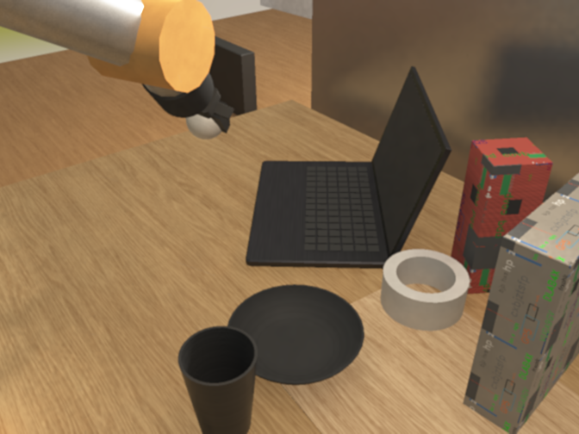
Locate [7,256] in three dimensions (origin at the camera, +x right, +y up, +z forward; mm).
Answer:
(-436, -61, 867)

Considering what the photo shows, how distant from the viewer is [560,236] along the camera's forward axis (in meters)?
0.506

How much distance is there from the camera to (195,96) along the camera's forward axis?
63.3cm

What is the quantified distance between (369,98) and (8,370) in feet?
2.974

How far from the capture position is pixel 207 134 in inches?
31.41

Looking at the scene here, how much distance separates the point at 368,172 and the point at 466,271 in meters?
0.350

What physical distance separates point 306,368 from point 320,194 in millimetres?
387

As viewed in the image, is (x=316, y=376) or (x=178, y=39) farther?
(x=316, y=376)

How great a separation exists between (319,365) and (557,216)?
31.1 cm

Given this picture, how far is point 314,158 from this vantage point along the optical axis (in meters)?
1.125

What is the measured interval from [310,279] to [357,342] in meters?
0.160

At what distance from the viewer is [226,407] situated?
547 millimetres

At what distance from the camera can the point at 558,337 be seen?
21.81 inches

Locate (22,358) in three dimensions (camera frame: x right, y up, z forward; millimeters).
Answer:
(-329, -175, 691)

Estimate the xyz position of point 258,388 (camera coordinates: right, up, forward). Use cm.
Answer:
(-3.5, -19.7, 65.1)

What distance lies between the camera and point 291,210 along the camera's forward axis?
945mm

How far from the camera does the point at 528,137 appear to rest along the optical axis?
3.231ft

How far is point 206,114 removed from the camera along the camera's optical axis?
2.263ft

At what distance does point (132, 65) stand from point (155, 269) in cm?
38.7
